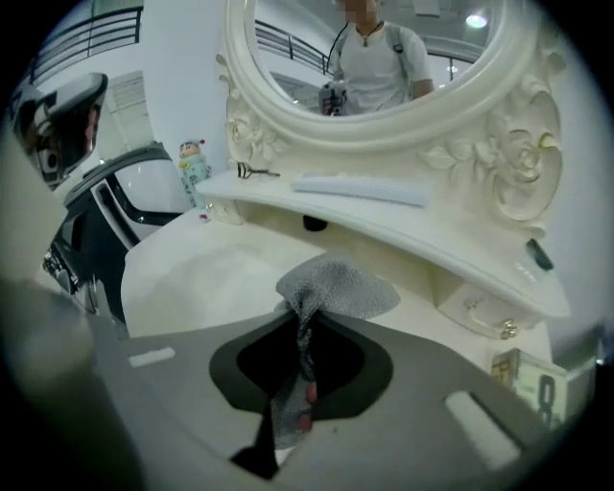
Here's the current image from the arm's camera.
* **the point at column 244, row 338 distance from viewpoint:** 61 millimeters
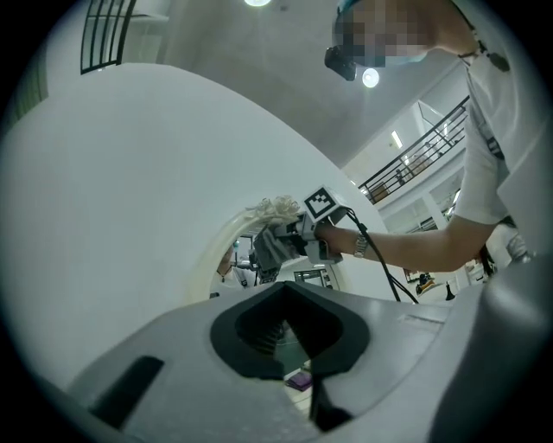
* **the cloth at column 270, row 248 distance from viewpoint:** 355 millimeters
